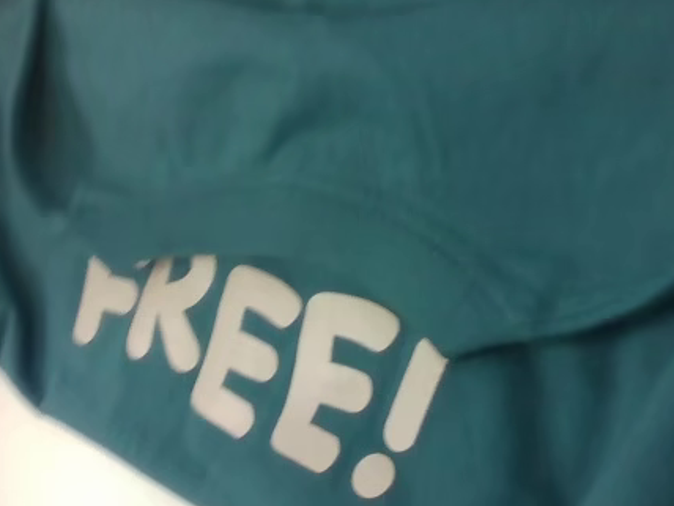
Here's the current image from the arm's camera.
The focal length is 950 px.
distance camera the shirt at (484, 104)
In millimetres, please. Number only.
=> 284
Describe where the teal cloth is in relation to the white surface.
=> The teal cloth is lying on the white surface.
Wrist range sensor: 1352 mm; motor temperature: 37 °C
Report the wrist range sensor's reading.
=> The wrist range sensor reads 1352 mm.
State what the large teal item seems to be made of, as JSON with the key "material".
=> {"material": "fabric"}
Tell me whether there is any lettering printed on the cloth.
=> Yes, there is lettering printed on the cloth.
